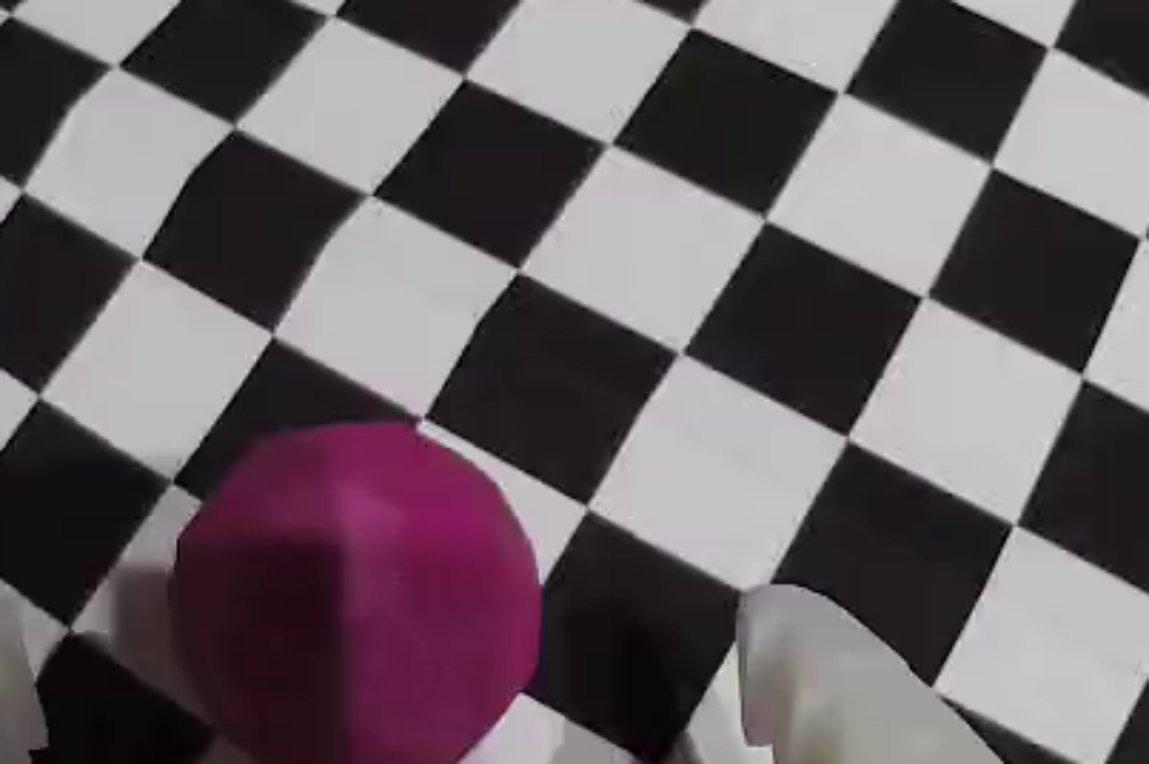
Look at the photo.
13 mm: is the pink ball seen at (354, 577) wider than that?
Yes.
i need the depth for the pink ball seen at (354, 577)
Close to 12.8 cm.
